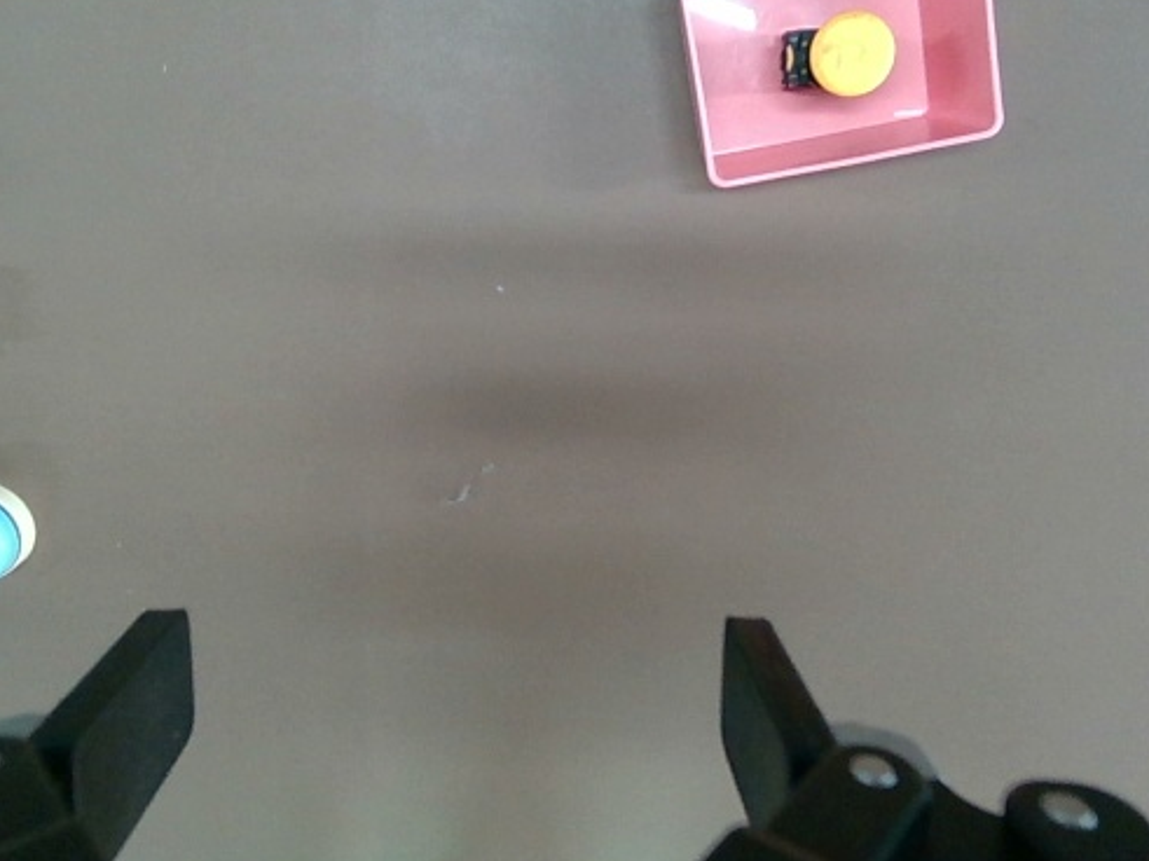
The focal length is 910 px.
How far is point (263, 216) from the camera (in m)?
0.531
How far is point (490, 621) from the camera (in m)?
0.587
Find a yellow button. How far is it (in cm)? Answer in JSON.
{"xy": [855, 43], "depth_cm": 42.1}
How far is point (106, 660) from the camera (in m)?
0.130
